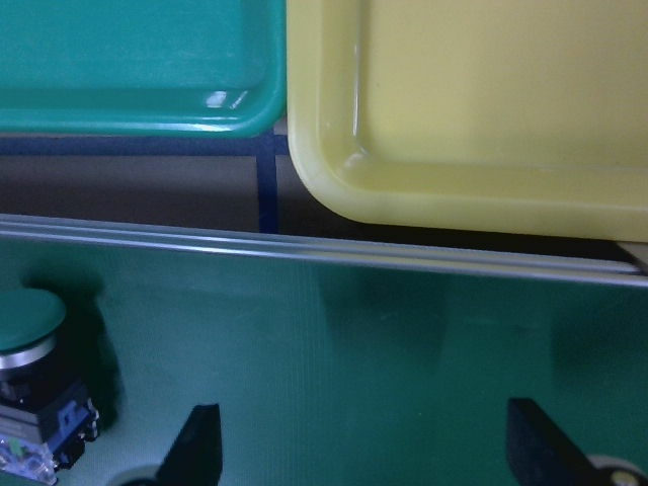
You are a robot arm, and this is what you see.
Operator: Would the tool's pointing direction hit within 5 centimeters of the green button located at column 32, row 313?
a: No
b: Yes
Robot: a: No
Operator: What forward distance along the tool axis separates the fingertips from the green button located at column 32, row 313?
a: 3 centimeters
b: 2 centimeters
Robot: a: 3 centimeters
